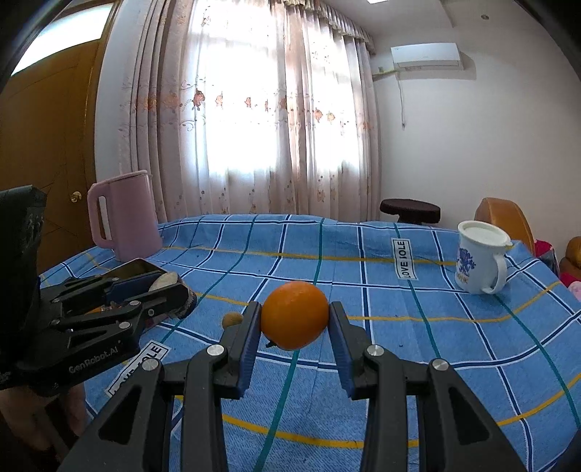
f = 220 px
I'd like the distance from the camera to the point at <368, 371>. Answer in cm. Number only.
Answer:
7.0
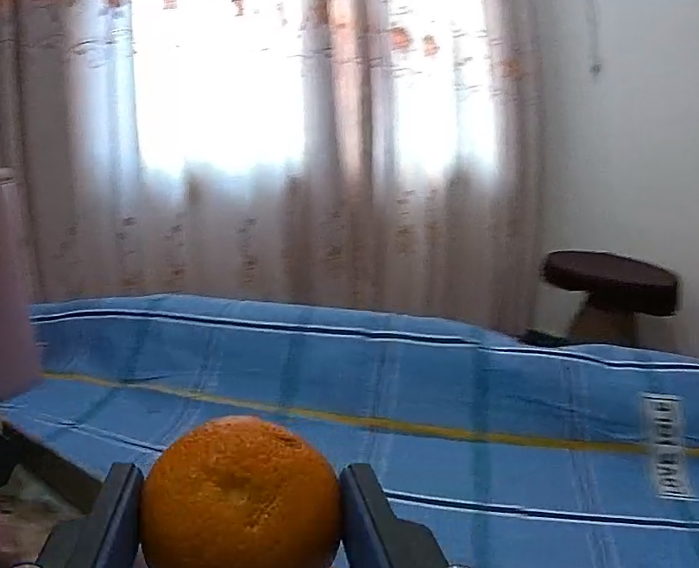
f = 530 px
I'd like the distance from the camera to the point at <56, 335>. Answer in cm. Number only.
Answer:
50.5
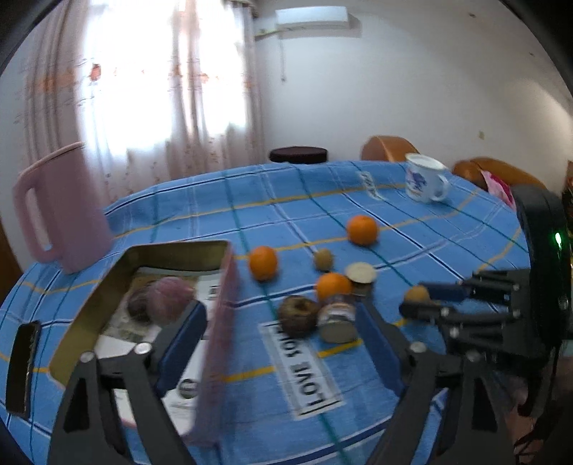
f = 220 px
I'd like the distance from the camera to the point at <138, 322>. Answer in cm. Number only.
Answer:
18.7
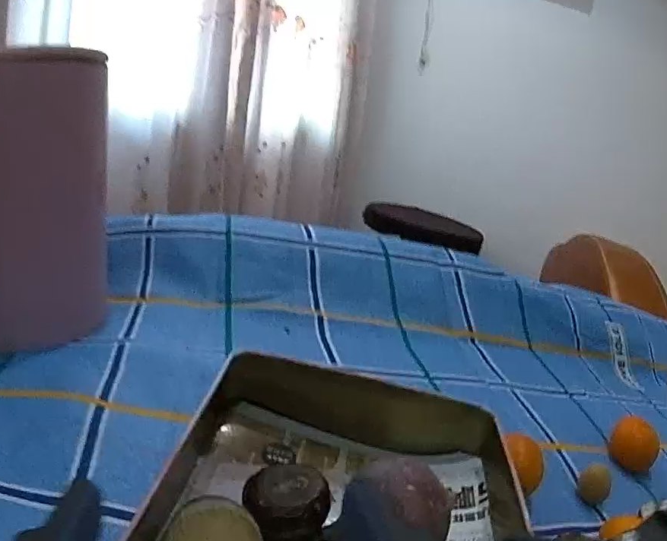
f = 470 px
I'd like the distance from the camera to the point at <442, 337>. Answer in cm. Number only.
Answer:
42.9
